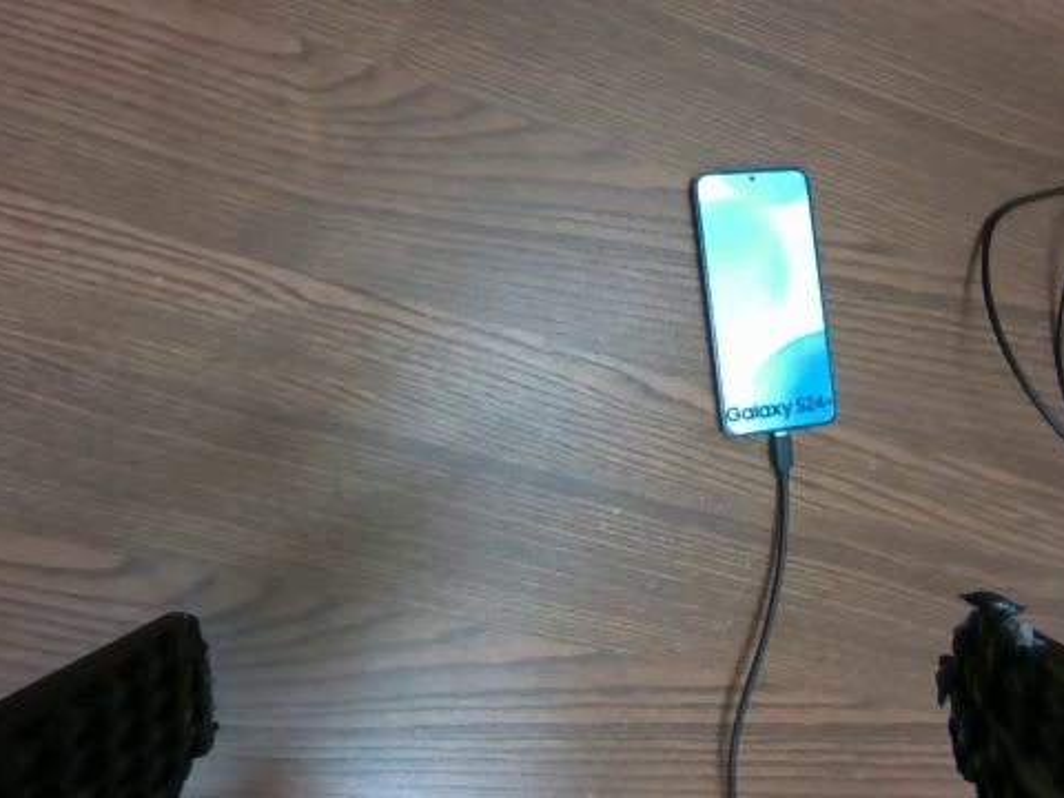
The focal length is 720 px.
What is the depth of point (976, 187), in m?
0.47
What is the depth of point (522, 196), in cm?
40.8
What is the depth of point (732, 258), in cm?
42.6
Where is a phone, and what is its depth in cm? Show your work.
Pixel: (765, 302)
Endpoints: (748, 170), (781, 430)
Apparent size = √((781 − 748)² + (430 − 170)²) = 262 px
Physical size ≈ 15.6 cm
Depth = focal length × physical size ÷ apparent size = 720 × 15.6 ÷ 262 = 42.9 cm
